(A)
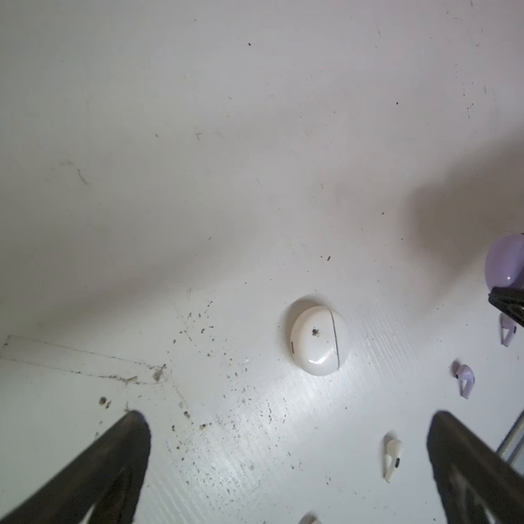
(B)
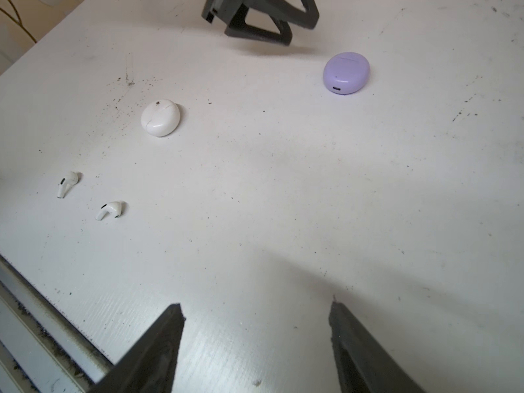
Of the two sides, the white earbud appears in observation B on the left.
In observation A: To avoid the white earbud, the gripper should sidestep left.
